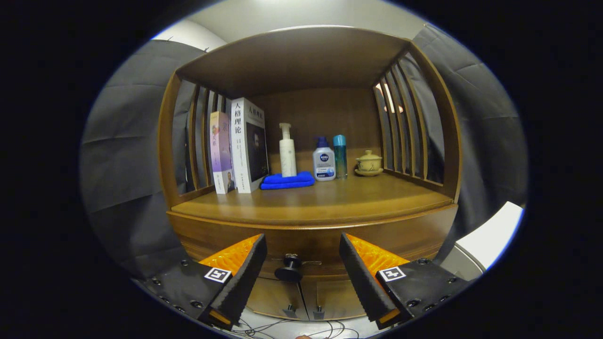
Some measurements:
The worktop at (311, 202) appears at a camera distance of 25.7 centimetres.
Of the surface at (194, 88) and the drawer at (311, 242), the one sitting further away is the surface at (194, 88).
The lidded cup at (368, 163) is farther from the camera than the surface at (362, 238) by 23.7 centimetres.
The distance of the drawer at (311, 242) from the surface at (321, 259) is about 3.9 centimetres.
